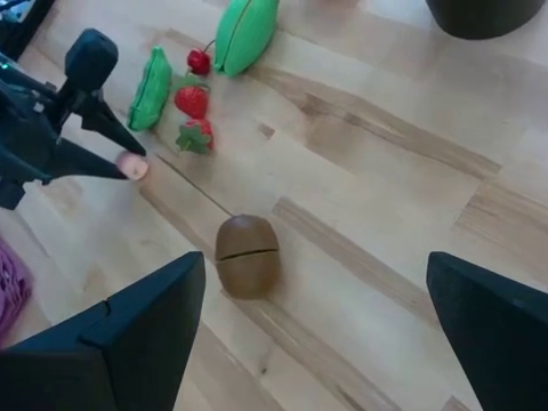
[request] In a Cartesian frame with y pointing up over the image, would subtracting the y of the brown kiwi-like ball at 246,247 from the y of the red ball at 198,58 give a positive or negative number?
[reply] Positive.
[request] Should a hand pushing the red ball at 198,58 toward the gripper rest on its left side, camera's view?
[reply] Yes.
